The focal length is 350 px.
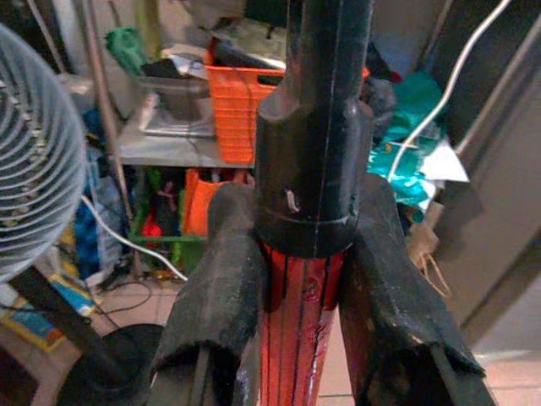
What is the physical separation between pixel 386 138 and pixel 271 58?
32.5 centimetres

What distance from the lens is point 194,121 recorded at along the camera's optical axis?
82.8 centimetres

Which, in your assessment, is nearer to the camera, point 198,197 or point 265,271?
point 265,271

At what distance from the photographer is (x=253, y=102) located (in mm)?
638

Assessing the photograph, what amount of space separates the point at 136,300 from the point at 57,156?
0.747 m

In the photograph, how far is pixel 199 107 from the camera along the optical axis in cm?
80.2

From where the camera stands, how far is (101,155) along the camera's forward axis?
811 millimetres

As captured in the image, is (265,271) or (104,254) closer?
(265,271)

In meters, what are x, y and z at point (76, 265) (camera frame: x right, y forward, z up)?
(-0.524, 0.913, -0.166)

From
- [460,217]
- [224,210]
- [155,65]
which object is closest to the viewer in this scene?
[224,210]

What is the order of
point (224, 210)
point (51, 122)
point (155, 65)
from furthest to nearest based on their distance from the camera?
point (155, 65) → point (51, 122) → point (224, 210)

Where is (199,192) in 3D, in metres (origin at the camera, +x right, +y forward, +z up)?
(-0.172, 0.799, 0.024)

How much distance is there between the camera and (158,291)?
1.029 meters

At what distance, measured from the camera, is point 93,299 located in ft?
3.165

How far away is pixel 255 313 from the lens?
2.43 inches

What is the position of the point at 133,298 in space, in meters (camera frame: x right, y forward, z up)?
(-0.407, 1.004, -0.279)

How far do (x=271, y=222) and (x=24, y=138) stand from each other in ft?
1.188

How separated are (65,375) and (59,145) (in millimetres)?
728

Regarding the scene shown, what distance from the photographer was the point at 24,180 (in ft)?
1.114

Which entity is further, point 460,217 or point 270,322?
point 460,217

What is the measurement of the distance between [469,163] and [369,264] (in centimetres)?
93.2

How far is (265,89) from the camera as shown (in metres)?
0.618

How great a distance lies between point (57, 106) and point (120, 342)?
71.2 cm
